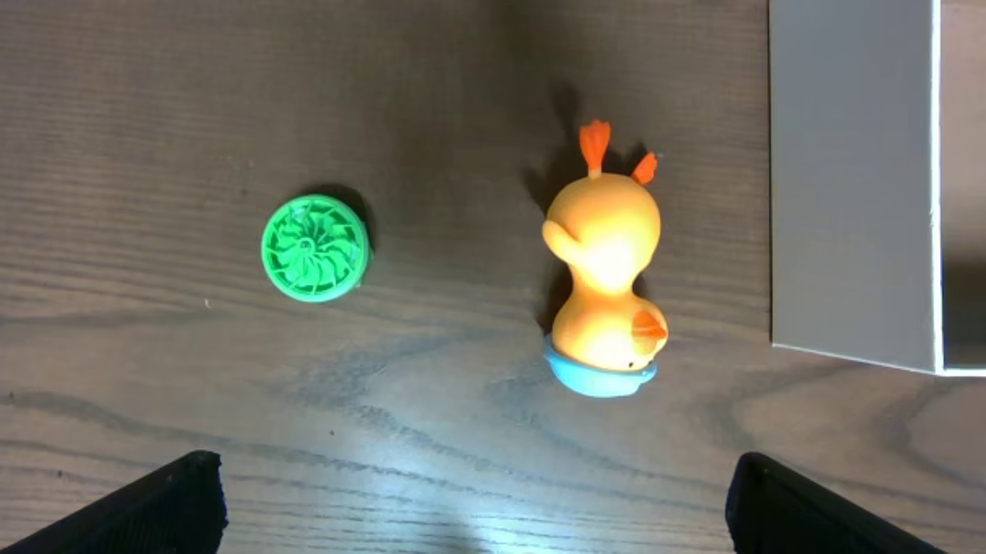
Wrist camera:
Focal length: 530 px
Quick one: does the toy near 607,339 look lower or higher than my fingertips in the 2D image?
Higher

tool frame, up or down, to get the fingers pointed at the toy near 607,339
Down

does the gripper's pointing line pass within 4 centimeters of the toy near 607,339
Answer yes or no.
No

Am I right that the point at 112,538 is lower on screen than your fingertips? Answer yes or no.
Yes

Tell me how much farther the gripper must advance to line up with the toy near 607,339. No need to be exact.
13 centimeters

